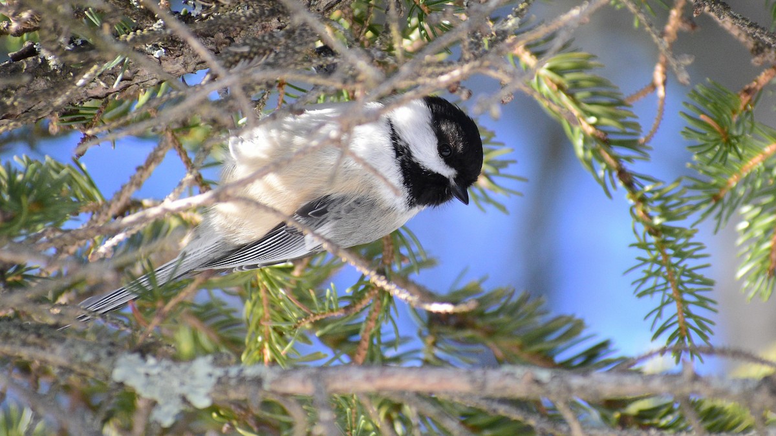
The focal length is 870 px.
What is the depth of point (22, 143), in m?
0.225
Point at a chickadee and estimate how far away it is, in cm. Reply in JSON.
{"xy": [326, 187], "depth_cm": 24.0}
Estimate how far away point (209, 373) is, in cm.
16.4
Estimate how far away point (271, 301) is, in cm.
22.2
